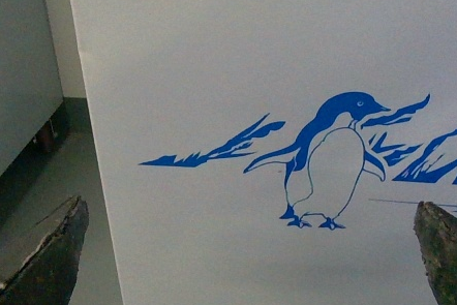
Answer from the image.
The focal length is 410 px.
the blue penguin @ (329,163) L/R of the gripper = right
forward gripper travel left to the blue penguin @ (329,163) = 18.0 cm
